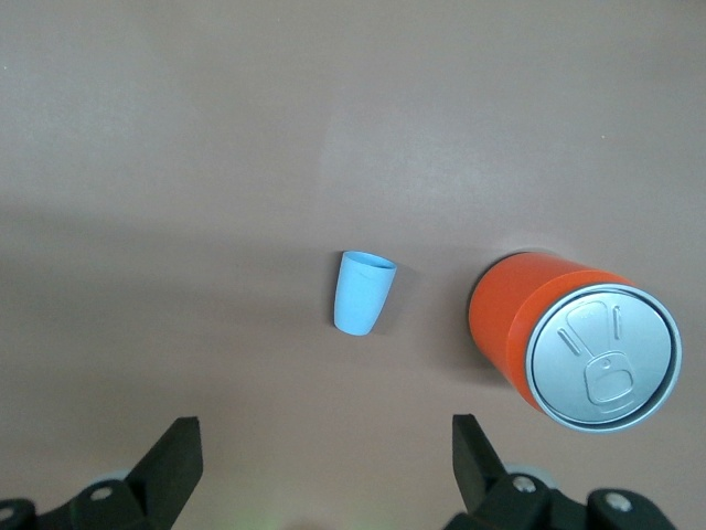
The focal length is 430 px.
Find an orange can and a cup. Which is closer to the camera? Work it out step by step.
Orange can: at (587, 345), depth ≈ 43.9 cm
Cup: at (366, 275), depth ≈ 57.3 cm
Comparison: 43.9 < 57.3
Closer: orange can
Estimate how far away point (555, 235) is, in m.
0.625
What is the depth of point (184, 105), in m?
0.596
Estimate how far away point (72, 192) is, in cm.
61.7
